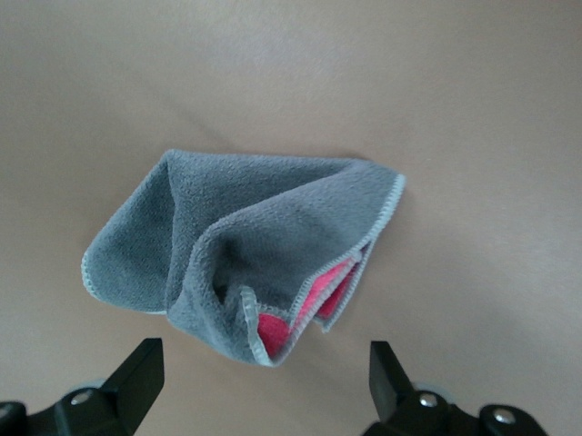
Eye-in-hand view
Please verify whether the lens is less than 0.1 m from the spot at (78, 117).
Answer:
no
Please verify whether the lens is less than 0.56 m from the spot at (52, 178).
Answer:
yes
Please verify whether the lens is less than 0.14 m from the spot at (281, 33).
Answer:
no
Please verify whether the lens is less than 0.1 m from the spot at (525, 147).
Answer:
no
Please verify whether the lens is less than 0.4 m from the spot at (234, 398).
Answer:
yes
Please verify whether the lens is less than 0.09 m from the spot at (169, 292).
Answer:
no
